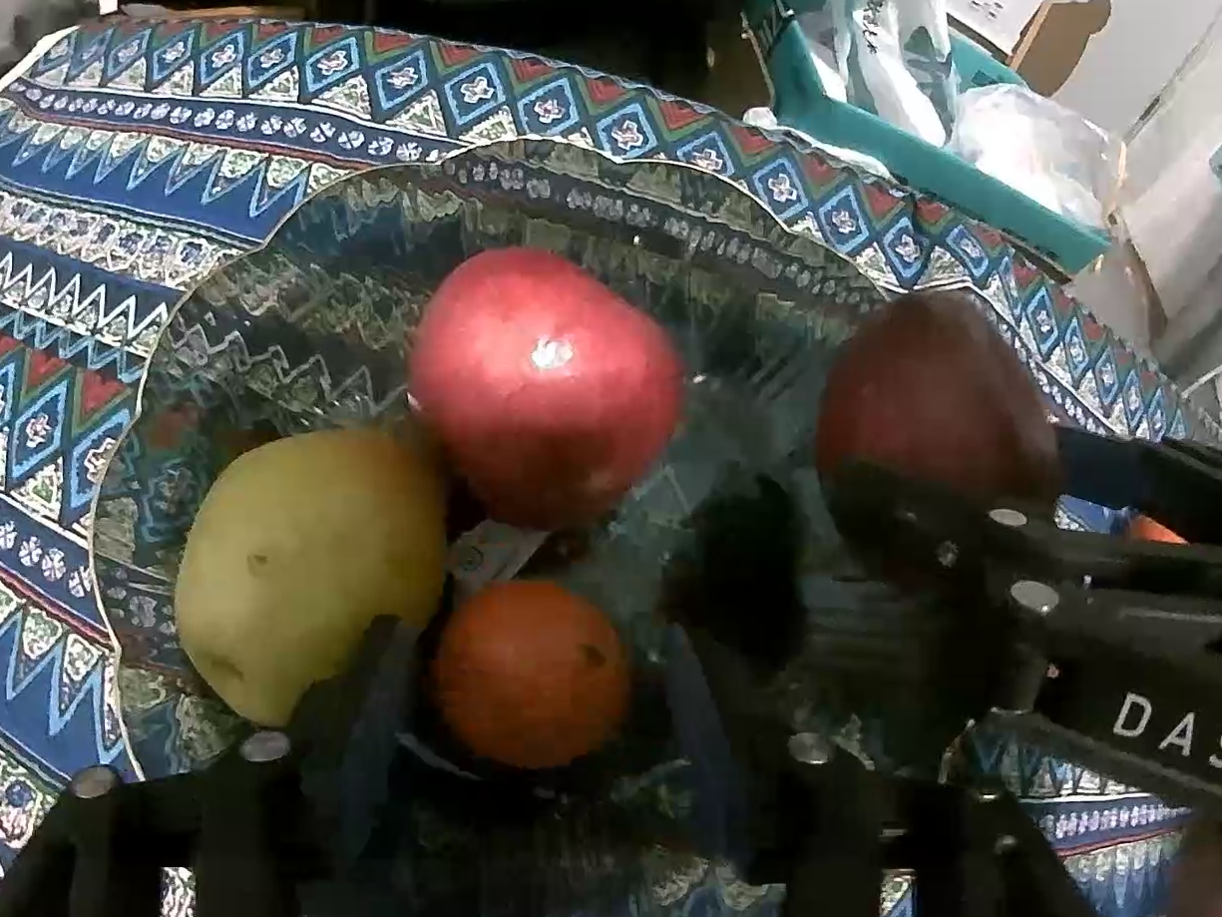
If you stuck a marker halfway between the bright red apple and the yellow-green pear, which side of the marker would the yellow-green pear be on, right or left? left
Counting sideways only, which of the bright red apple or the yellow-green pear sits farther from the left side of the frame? the bright red apple
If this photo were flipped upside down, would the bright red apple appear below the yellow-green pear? yes
